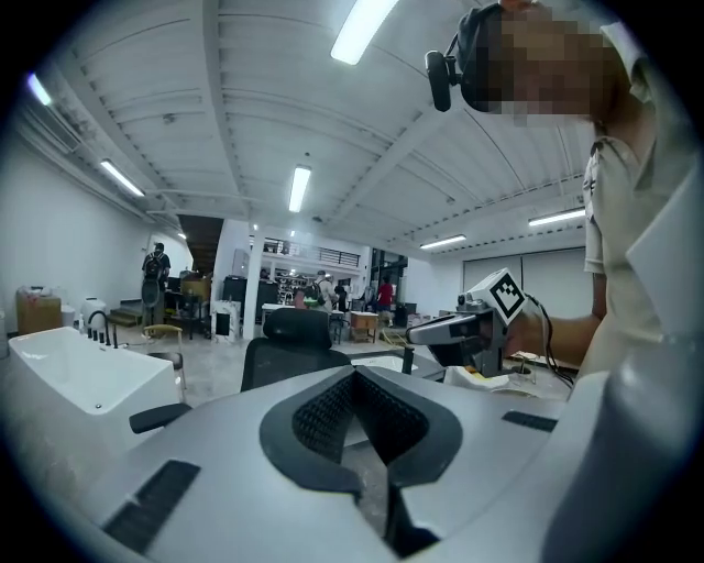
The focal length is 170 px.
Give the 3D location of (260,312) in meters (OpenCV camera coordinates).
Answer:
(-2.211, 0.704, 3.644)

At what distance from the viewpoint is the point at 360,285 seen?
16.877ft

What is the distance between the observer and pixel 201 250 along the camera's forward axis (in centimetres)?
378.8

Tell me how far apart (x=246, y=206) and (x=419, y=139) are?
3.333 metres

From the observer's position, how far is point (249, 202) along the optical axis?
3005 millimetres

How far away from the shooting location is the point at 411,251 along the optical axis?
4.826m

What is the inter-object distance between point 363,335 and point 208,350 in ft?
11.400

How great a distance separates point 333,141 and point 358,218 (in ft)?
6.647

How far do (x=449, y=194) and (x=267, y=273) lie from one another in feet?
14.991

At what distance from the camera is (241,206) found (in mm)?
2782

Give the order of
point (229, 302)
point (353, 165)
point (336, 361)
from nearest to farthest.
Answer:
point (336, 361)
point (353, 165)
point (229, 302)

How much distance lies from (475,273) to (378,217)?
3461 mm

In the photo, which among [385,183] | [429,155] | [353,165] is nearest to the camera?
[429,155]

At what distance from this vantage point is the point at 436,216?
300.1 centimetres

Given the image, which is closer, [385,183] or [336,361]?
[336,361]

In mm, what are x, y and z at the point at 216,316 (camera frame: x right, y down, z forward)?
(-2643, 634, 2656)

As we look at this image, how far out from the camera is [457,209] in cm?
259.7

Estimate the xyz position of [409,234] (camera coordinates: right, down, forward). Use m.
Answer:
(1.499, -1.280, 4.113)

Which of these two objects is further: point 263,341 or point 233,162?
point 233,162

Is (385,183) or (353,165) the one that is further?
(385,183)

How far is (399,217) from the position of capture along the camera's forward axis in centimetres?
328.8

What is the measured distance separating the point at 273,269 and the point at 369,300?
2962mm

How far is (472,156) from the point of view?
1.415 m
